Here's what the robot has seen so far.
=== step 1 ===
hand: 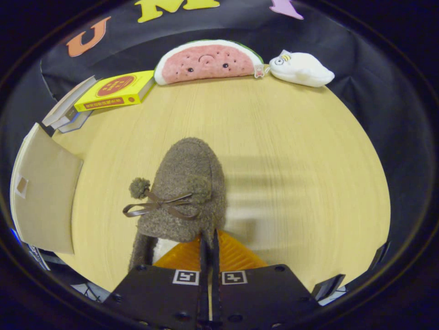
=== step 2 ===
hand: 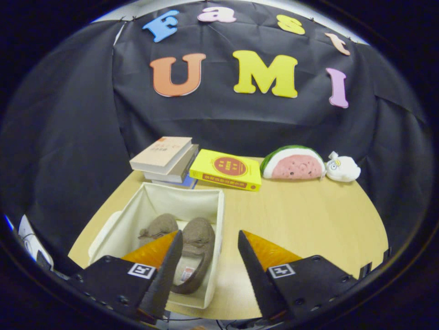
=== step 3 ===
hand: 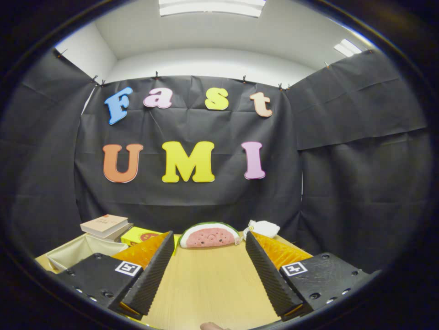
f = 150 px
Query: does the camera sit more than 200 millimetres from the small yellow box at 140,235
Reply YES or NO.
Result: YES
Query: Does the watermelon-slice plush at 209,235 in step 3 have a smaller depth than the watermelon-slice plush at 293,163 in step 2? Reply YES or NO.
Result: NO
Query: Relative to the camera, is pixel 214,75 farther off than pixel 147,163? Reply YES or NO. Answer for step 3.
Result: YES
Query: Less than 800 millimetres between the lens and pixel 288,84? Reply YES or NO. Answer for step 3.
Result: NO
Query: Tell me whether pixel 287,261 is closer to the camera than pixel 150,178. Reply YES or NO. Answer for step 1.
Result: YES
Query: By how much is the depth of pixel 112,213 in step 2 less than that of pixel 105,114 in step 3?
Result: 527 millimetres
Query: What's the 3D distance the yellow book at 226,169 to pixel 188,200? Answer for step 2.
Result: roughly 269 millimetres
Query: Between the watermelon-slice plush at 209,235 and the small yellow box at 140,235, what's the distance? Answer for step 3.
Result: roughly 338 millimetres
